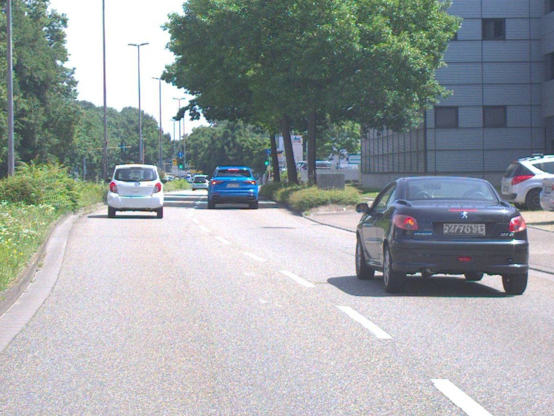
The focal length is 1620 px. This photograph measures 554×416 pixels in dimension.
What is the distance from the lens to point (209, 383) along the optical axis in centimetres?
1145

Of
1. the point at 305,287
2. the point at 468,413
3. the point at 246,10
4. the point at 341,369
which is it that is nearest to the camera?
the point at 468,413

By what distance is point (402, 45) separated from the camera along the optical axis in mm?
61591

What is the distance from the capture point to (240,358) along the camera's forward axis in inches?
510

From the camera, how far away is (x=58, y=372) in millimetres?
12002

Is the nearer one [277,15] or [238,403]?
[238,403]

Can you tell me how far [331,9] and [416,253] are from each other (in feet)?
156

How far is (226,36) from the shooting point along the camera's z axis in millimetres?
64508

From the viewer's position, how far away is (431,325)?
624 inches

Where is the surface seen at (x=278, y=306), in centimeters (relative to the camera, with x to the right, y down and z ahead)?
(2, 107, 1784)

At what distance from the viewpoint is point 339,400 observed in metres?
10.6

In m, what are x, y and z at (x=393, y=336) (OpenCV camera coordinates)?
(1.05, 1.15, 14.77)

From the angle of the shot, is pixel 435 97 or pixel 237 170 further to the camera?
pixel 435 97

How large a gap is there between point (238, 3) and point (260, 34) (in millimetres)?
1485

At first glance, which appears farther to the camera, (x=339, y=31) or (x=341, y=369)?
(x=339, y=31)

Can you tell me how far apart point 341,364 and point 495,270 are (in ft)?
18.4

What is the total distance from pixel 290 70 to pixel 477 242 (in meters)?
47.1

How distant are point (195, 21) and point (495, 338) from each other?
53.7m

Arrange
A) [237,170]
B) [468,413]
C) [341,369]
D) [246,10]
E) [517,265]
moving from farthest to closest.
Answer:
[246,10], [237,170], [517,265], [341,369], [468,413]

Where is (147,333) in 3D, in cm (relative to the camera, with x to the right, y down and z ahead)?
(-118, 113, 1483)

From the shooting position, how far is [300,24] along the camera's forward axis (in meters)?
64.7

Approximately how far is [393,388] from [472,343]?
3.14 m

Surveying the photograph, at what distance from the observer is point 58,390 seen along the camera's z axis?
11.0 metres
